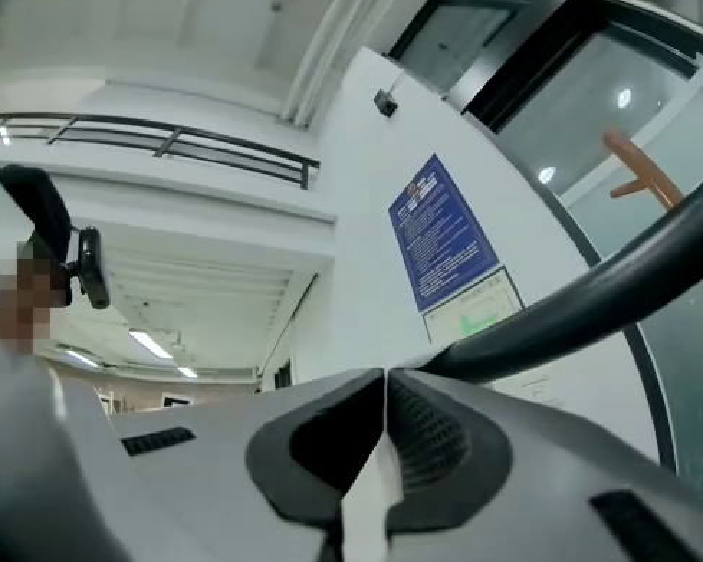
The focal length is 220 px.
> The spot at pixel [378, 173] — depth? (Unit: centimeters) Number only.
97.3
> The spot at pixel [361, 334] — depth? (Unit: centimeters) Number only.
99.3
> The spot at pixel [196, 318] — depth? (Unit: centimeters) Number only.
253.8
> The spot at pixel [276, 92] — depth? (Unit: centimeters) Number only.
248.9
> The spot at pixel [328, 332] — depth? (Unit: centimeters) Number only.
139.8
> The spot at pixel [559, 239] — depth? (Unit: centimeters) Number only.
30.5
